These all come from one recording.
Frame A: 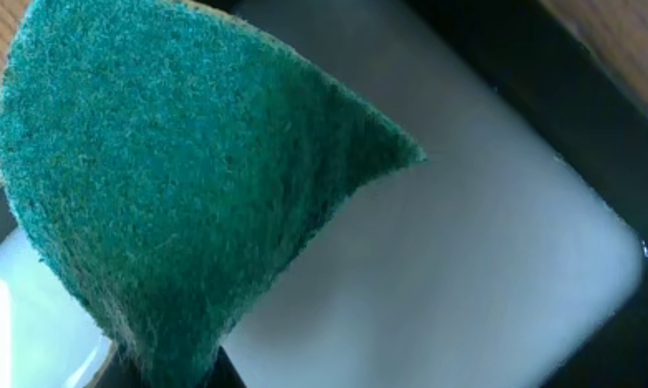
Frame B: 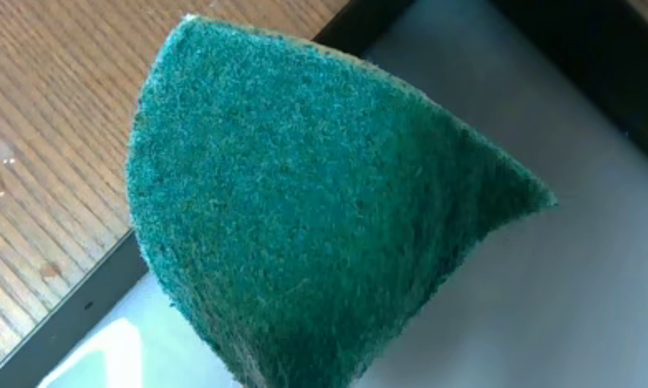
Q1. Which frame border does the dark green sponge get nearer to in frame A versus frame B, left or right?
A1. left

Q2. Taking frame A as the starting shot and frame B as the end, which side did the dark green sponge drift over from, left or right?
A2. left

